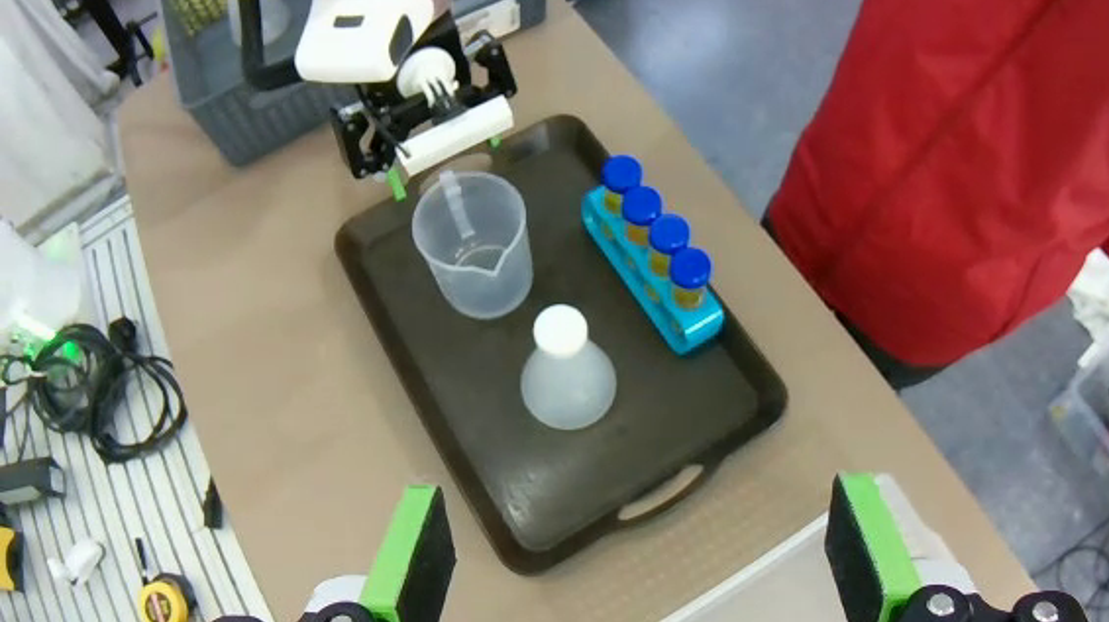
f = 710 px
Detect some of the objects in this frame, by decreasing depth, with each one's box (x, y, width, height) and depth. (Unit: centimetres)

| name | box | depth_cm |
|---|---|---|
| black cable | [0, 318, 186, 145] | 73.7 |
| clear plastic beaker | [412, 171, 120, 149] | 65.1 |
| blue tube rack | [581, 186, 143, 169] | 60.7 |
| dark brown tray | [336, 118, 451, 455] | 59.3 |
| white plastic bottle | [520, 304, 96, 126] | 55.1 |

